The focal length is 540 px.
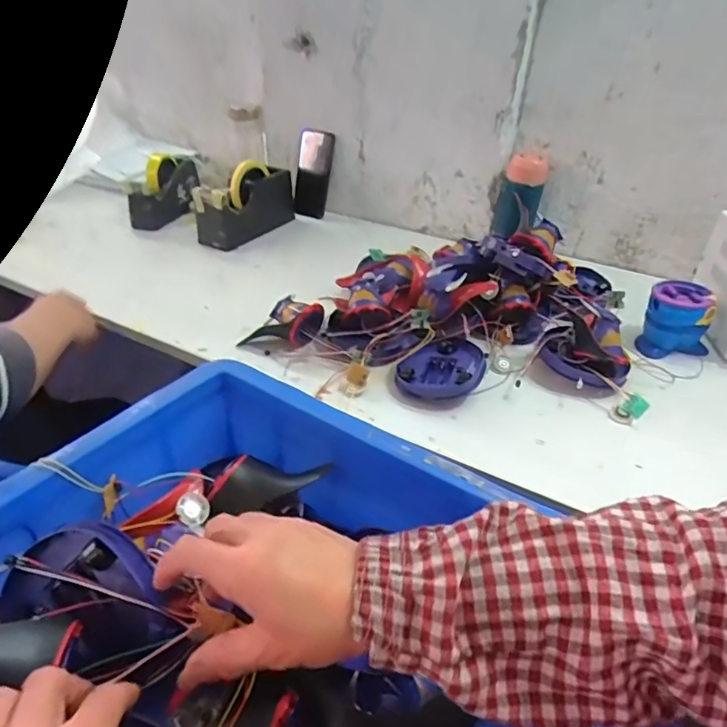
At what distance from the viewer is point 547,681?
0.263 metres

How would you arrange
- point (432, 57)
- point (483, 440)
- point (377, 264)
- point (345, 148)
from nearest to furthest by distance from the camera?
point (483, 440)
point (377, 264)
point (432, 57)
point (345, 148)

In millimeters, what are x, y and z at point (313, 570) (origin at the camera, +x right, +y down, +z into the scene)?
(-25, 104, 271)

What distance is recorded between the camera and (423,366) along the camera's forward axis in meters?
0.677

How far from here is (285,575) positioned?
26.9 cm

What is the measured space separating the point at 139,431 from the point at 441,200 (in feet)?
2.370

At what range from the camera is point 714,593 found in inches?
9.51

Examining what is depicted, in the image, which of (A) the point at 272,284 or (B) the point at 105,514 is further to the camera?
(A) the point at 272,284

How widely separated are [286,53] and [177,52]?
27.0cm

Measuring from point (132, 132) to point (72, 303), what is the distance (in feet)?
2.622

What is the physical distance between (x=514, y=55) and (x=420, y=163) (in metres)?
0.226

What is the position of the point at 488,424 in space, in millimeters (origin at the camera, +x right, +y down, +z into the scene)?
(140, 68, 601)

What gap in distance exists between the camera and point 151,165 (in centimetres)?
100.2

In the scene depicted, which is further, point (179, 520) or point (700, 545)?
point (179, 520)

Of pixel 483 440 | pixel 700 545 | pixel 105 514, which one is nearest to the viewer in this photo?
pixel 700 545

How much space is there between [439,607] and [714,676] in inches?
5.13

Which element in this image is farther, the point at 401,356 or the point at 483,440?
the point at 401,356

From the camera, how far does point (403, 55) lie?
0.882m

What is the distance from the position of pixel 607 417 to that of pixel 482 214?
0.495 meters

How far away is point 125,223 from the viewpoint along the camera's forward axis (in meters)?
1.024

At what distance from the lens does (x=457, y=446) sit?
582 mm

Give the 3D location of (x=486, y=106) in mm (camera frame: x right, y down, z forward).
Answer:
(198, -414, 868)

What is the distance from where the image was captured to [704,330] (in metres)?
0.715
